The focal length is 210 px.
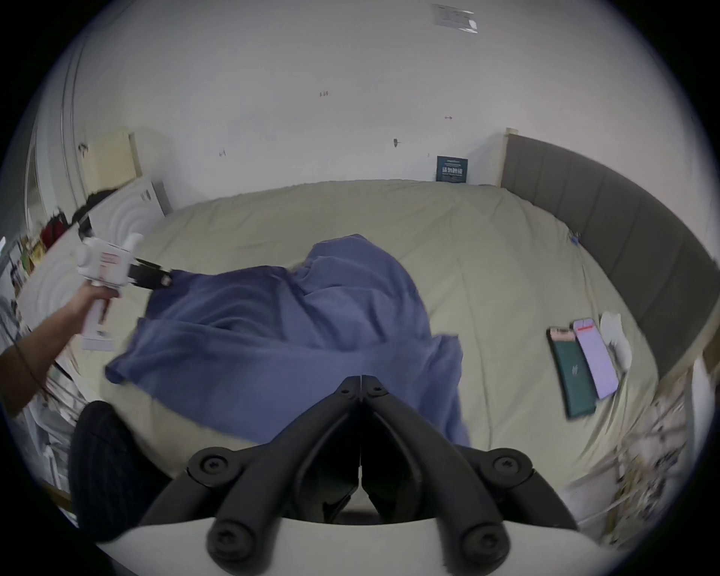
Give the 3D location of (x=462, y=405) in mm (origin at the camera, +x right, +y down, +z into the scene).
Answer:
(127, 146, 219)

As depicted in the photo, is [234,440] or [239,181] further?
[239,181]

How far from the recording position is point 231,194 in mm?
1083

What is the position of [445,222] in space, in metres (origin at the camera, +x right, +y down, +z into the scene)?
(0.240, -0.186, 0.550)

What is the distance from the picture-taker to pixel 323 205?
699mm

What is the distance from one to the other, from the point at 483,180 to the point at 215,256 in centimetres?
130.7

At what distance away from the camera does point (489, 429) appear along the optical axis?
191mm

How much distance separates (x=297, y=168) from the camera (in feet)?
3.278

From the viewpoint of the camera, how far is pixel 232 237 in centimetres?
56.4

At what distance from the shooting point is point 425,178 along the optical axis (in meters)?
1.018

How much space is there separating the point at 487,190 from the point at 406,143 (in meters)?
0.460

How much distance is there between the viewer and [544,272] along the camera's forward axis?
1.237ft

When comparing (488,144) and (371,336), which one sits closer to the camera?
(371,336)

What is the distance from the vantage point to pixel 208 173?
979 millimetres

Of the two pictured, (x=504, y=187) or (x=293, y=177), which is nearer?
(x=504, y=187)

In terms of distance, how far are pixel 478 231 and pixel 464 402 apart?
0.455 meters

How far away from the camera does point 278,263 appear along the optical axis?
0.443 meters

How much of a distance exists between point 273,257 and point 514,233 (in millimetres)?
649

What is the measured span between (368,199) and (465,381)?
25.80 inches

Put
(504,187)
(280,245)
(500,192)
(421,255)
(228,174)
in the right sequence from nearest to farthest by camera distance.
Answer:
(421,255), (280,245), (500,192), (504,187), (228,174)

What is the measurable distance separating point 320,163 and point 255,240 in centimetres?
69.7

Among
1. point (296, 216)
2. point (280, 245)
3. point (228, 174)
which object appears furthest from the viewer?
point (228, 174)

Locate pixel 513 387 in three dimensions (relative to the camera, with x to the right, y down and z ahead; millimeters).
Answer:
(212, 138, 223)
